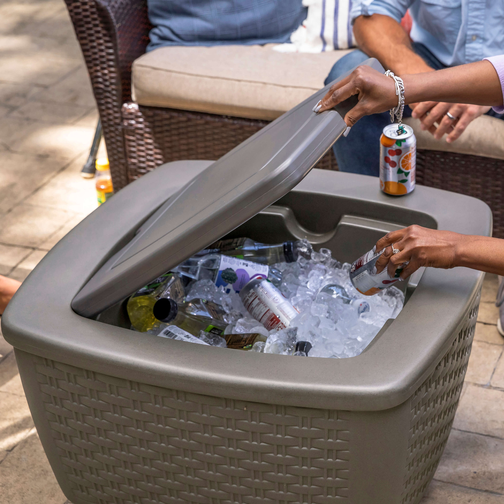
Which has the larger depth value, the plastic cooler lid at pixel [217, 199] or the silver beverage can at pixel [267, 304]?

silver beverage can

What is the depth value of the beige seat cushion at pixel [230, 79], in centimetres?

226

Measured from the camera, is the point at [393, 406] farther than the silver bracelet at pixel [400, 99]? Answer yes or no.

No.

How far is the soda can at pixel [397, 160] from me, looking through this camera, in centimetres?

157

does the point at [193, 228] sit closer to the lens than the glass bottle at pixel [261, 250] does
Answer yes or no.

Yes.

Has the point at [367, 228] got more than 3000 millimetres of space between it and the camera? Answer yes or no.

No.

